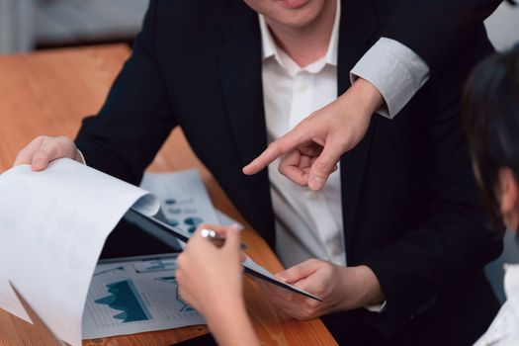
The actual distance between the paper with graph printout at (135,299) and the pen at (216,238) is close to 0.3 metres.
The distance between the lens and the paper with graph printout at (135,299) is 1.7 metres.
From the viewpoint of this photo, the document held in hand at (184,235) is 1.6 metres away.
